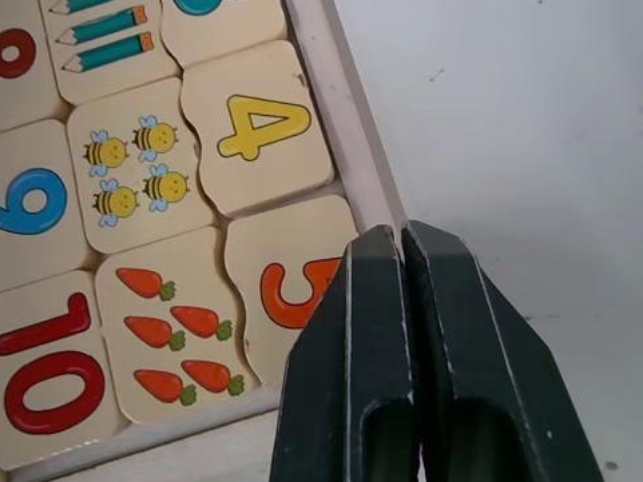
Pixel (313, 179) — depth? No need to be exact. 4 inches.
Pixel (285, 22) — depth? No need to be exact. 5 inches.
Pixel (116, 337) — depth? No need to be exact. 4 inches.
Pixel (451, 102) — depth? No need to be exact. 5 inches.
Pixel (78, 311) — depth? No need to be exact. 4 inches.
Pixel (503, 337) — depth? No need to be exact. 3 inches.
